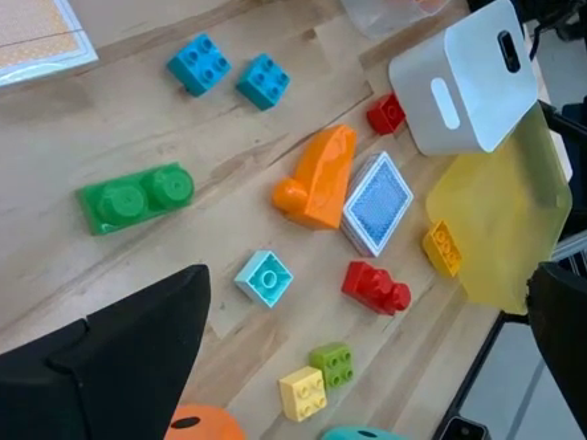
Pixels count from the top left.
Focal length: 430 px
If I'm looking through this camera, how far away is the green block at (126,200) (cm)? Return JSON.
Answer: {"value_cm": 25}
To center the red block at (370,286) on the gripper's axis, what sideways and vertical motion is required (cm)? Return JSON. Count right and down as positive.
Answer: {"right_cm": 3, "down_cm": 15}
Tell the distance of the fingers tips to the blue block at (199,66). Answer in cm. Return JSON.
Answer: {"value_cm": 26}
